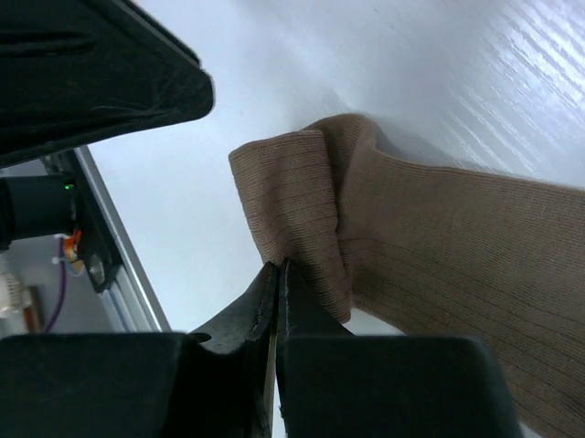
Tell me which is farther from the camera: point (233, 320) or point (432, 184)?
point (432, 184)

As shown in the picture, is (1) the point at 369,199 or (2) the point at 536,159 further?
(1) the point at 369,199

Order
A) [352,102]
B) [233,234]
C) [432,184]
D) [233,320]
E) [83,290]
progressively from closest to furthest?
[233,320] → [432,184] → [352,102] → [233,234] → [83,290]

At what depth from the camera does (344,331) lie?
0.079m

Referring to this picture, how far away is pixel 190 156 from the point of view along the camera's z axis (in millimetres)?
245

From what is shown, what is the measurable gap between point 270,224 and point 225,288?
0.379 ft

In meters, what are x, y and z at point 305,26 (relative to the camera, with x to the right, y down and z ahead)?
(0.005, -0.091, 0.167)

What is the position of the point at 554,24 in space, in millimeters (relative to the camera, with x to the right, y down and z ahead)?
(78, -59, 107)

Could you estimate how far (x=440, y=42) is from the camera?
0.423 ft

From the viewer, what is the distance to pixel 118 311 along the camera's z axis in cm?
36.4

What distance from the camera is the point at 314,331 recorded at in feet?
0.254

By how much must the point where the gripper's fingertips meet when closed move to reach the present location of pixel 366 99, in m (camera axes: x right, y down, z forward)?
(0.035, -0.071, 0.003)

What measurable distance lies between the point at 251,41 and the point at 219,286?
15.1 centimetres

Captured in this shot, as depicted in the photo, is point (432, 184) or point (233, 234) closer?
point (432, 184)

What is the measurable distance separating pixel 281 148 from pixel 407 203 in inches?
2.06

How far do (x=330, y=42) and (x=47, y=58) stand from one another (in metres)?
0.113

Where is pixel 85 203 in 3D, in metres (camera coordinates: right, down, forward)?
(-0.204, -0.018, 0.351)

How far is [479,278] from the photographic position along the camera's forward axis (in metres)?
0.126

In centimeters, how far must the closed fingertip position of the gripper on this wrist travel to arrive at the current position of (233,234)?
8.3

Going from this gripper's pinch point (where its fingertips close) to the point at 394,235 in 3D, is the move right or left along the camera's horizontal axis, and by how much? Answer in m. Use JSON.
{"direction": "right", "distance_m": 0.045}

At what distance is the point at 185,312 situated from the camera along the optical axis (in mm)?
279

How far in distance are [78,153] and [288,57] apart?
0.977 feet

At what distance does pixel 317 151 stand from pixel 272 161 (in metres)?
0.020

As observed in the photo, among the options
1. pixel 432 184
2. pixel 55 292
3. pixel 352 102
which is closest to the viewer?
pixel 432 184

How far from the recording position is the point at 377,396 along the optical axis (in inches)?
1.19

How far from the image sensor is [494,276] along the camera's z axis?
0.404ft

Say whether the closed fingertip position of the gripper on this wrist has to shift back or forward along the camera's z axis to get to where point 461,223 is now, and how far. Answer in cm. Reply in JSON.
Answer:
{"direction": "back", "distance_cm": 2.1}
